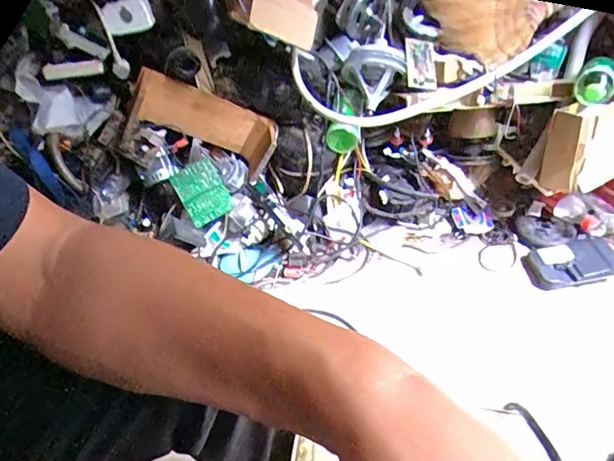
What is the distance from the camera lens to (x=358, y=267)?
1.074 metres

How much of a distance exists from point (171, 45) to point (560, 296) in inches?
38.88

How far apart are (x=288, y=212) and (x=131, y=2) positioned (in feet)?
1.680

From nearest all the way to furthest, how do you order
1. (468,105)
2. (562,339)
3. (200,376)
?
(200,376) → (468,105) → (562,339)

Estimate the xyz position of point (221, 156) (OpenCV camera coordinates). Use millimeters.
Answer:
(-194, -168, 1090)

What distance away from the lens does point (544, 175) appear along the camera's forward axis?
3.249 feet

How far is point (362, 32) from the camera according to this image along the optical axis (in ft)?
3.564

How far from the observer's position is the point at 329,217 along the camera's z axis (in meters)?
1.090

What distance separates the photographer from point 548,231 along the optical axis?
1.105m

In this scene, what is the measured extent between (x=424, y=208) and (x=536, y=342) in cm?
39.7

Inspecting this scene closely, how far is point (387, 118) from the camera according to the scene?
95.2 cm

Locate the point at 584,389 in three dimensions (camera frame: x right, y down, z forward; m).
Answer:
(0.617, 0.354, 1.068)

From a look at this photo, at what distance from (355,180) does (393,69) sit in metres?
0.268

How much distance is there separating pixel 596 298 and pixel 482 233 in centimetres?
26.5

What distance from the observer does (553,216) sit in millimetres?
1085

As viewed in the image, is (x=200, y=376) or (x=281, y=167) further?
(x=281, y=167)

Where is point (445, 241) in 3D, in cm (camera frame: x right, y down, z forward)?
(31.8, 2.5, 110.3)

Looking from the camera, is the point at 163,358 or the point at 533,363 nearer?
the point at 163,358

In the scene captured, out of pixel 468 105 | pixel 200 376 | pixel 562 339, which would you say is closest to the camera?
pixel 200 376

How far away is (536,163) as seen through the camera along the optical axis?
1.014 metres

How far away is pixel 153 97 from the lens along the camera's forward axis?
100.6 cm

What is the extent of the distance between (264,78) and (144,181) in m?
0.344

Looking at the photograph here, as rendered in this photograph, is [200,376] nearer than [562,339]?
Yes
